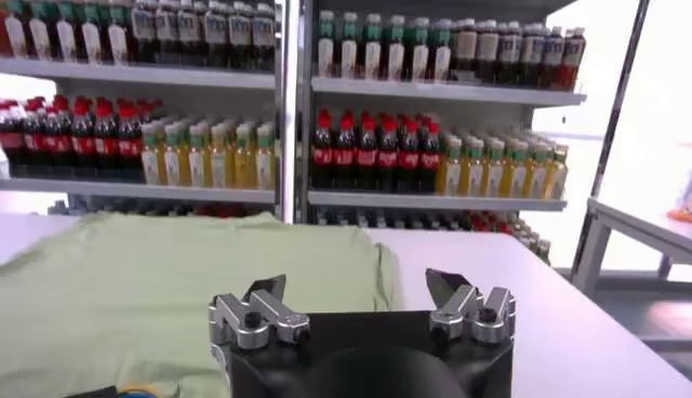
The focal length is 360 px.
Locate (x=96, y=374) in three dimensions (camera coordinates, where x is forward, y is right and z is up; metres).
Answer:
(0.291, -0.208, -0.140)

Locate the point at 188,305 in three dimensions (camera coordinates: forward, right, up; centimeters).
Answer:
(37.4, -17.0, -10.7)

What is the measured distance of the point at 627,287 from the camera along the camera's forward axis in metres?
1.898

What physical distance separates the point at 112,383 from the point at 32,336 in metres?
0.107

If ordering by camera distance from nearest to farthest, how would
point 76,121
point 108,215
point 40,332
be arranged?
point 40,332 < point 108,215 < point 76,121

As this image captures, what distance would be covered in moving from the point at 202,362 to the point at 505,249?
0.430 meters

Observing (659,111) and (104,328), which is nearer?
(104,328)

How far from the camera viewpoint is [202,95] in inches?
41.78

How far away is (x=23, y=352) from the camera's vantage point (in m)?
0.307

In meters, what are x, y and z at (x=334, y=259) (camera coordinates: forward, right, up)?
(0.480, -0.021, -0.074)

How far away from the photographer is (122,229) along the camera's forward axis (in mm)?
517

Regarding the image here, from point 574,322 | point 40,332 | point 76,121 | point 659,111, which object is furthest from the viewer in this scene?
point 659,111

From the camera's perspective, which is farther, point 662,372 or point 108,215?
point 108,215

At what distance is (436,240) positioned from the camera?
1.794ft

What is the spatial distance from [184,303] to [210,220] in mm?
207

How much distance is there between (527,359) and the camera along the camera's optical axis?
0.334 m

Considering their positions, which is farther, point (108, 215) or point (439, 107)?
point (439, 107)

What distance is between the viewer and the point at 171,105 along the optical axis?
106.2 centimetres

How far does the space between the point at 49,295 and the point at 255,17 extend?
30.00 inches

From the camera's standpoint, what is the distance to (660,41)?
166.6cm

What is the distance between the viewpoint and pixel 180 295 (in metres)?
0.389

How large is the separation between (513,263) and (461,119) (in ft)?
2.504

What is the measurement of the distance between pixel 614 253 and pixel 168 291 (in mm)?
2470
